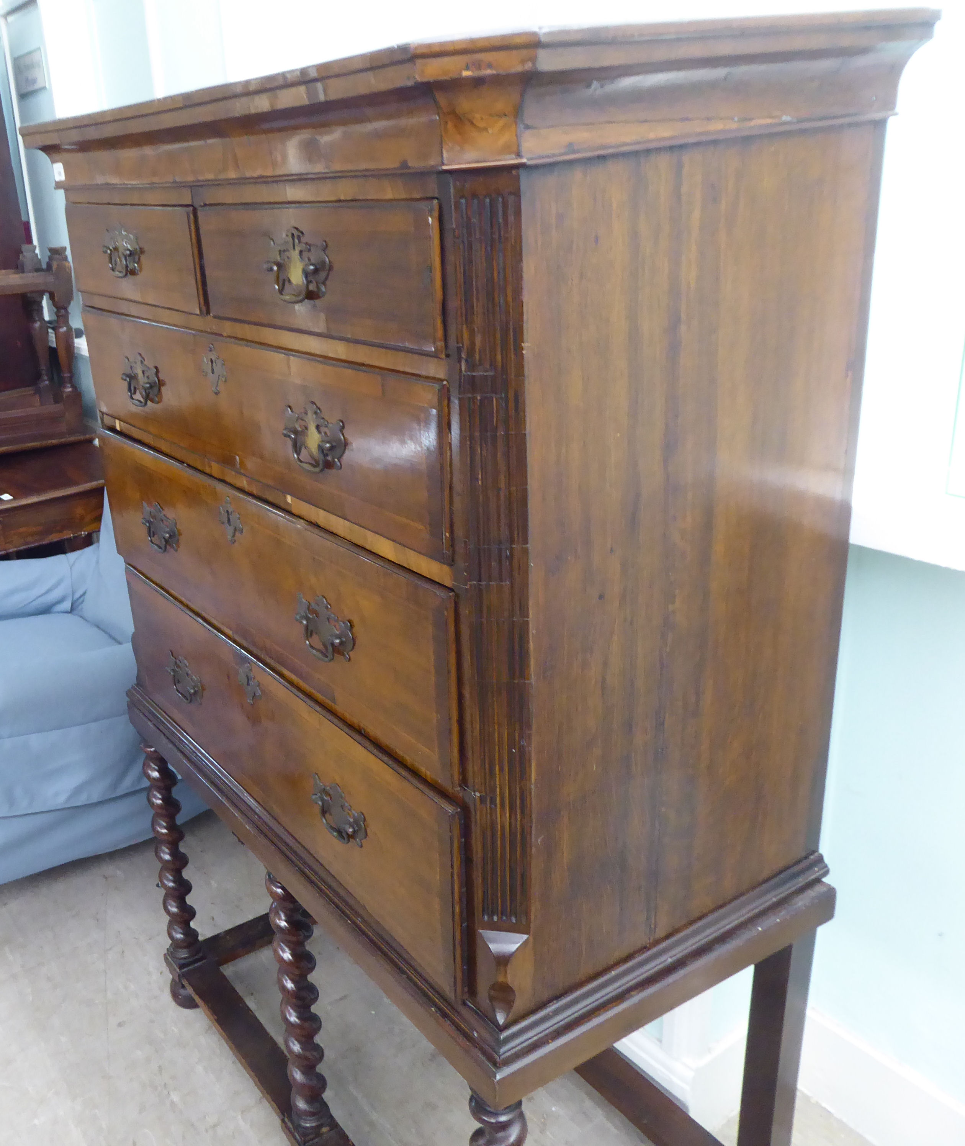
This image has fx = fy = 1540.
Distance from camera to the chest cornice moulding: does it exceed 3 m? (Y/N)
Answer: N
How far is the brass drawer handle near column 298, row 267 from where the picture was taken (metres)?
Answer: 1.62 m
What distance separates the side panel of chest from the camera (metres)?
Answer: 1.60 m
